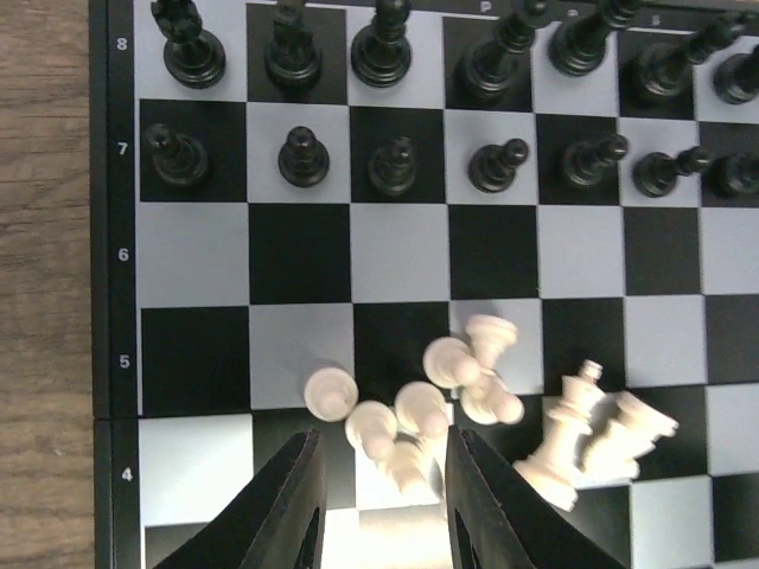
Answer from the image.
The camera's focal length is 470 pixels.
### To grasp the white pawn near column 330, row 394, what opening width is needed in cm?
~1.5cm

### dist the board near column 241, row 283 to the white pawn near column 330, row 394 in cm?
~4.3cm

